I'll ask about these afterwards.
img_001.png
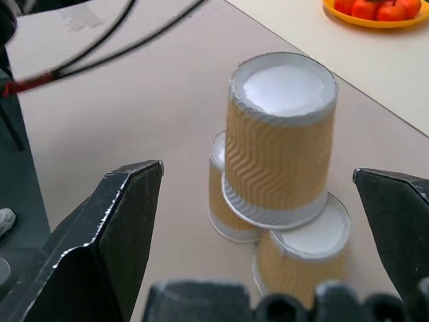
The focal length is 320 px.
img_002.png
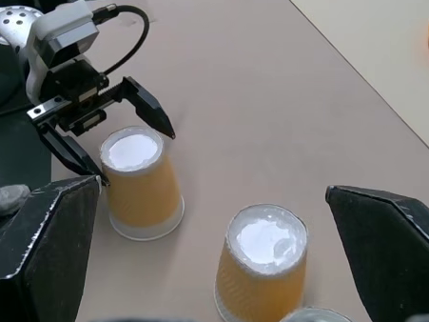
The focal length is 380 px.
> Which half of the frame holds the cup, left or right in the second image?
left
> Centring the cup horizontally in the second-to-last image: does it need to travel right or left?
left
